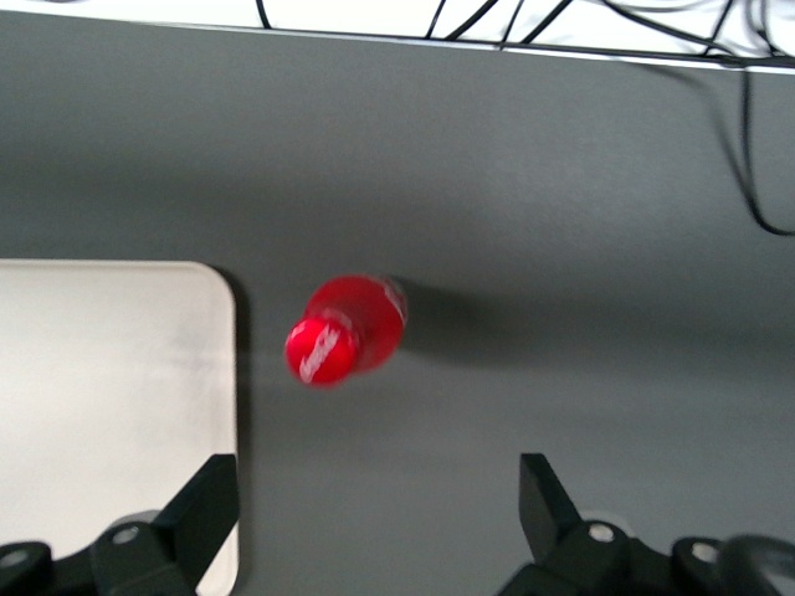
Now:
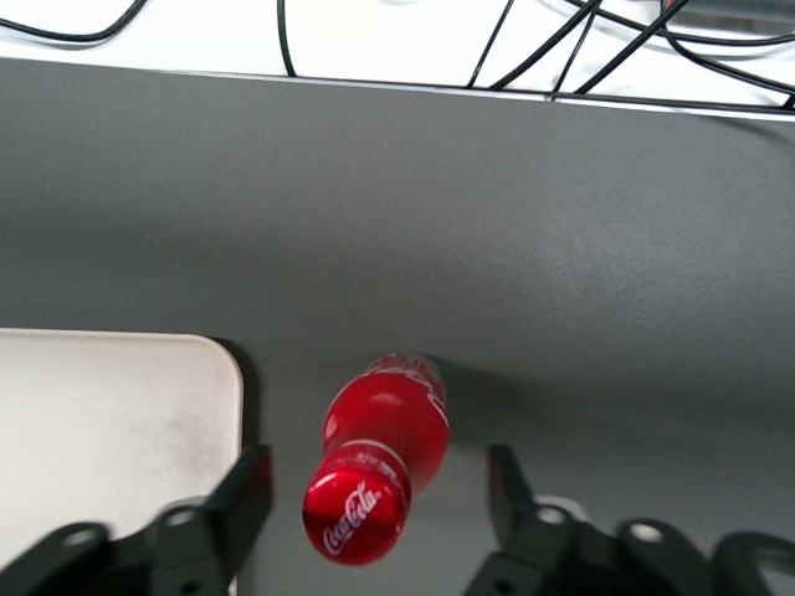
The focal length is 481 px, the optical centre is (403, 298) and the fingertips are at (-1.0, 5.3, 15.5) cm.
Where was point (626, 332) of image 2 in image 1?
[562, 253]
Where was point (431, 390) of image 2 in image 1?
[389, 292]
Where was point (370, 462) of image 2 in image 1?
[333, 316]
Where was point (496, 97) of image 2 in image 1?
[451, 47]
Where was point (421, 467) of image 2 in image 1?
[378, 340]
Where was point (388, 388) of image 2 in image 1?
[352, 283]
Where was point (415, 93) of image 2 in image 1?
[379, 44]
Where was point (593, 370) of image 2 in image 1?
[534, 286]
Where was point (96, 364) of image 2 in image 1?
[103, 290]
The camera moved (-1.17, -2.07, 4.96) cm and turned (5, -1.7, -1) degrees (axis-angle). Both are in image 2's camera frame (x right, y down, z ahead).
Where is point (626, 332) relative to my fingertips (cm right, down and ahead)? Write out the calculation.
In image 1: (562, 253)
Lens distortion: small
Without the rotation = (562, 253) rotated by (-5, 1.7, 1) degrees = (578, 298)
Shift in x = 578 - 626 = -48 px
Pixels from centre = 578 - 403 = 175 px
Depth = (focal length · move right - pixels from centre · move ahead) / shift = (481 · (-1.17) - 175 · 4.96) / (-48) = (-562.77 - 868) / (-48) = -1430.77 / (-48) = 29.8 cm
Right of the camera ≈ 14.0 cm
Down from the camera ≈ 2.1 cm
From the fingertips = (right, down, depth) - fingertips = (14.0, 2.1, 29.8) - (-1.0, 5.3, 15.5) = (15.0, -3.2, 14.3) cm
Would the fingertips close on that exact spot? no
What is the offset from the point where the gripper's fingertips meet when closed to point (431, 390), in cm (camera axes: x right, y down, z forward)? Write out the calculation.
In image 1: (389, 292)
Lens distortion: small
Without the rotation = (389, 292) rotated by (-5, 1.7, 1) degrees = (403, 334)
Shift in y = 334 - 390 = -56 px
Pixels from centre = 334 - 298 = 36 px
Depth = (focal length · move down - pixels from centre · move ahead) / shift = (481 · (-2.07) - 36 · 4.96) / (-56) = (-995.67 - 178.56) / (-56) = -1174.23 / (-56) = 21.0 cm
Right of the camera = (x - centre x) · depth / focal length = (431 - 403) · 21.0 / 481 = 1.2 cm
Down from the camera = (y - centre y) · depth / focal length = (390 - 298) · 21.0 / 481 = 4.0 cm
From the fingertips = (right, down, depth) - fingertips = (1.2, 4.0, 21.0) - (-1.0, 5.3, 15.5) = (2.2, -1.3, 5.5) cm
Would the fingertips close on that exact spot? no
